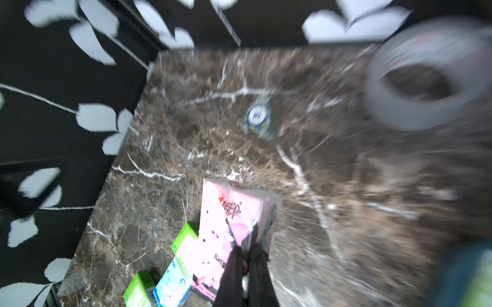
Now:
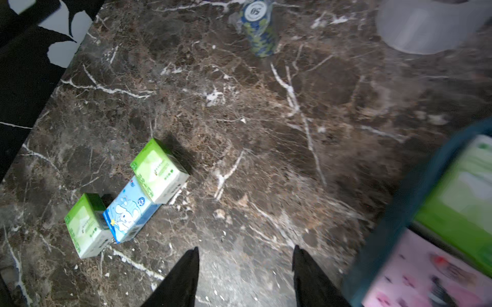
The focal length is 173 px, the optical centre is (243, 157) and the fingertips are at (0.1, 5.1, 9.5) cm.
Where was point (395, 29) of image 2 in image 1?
[383, 110]
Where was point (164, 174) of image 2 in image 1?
[199, 257]
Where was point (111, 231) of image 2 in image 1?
out of view
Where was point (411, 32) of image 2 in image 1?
[399, 114]
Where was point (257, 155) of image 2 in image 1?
[276, 233]
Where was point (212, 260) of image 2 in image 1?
out of view
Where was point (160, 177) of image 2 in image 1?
[195, 260]
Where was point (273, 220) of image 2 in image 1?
[299, 299]
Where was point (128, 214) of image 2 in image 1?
[173, 294]
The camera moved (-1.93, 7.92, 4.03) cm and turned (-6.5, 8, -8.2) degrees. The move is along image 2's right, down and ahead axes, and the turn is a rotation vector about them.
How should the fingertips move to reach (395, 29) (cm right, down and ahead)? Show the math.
Match in image 1: (383, 110)
Lens distortion: small
Without the rotation = (383, 110) rotated by (6.5, -8, 8.2) degrees = (356, 112)
Shift in y = 112 - 29 = 83 px
Pixels from centre = 112 - 157 = -45 px
Depth = (focal length * move down - pixels from centre * move ahead) / shift = (173 * 7.92 - (-45) * 4.03) / 83 = (1370.16 - (-181.35)) / 83 = 1551.51 / 83 = 18.7 cm
Right of the camera ~ 16.5 cm
Down from the camera ~ -13.0 cm
Offset = (right, down, depth) - fingertips = (16.5, -13.0, 18.7) - (0.1, 5.1, 9.5) = (16.4, -18.1, 9.2) cm
Between the fingers? no
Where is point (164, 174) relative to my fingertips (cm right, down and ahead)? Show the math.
Match in image 1: (199, 257)
Lens distortion: small, but non-square pixels can throw off triangulation
Depth ~ 22.8 cm
Right of the camera ~ -10.5 cm
Down from the camera ~ 2.0 cm
Offset = (right, down, depth) - fingertips = (-10.5, 2.0, 22.8) - (0.1, 5.1, 9.5) = (-10.6, -3.1, 13.3) cm
Between the fingers? no
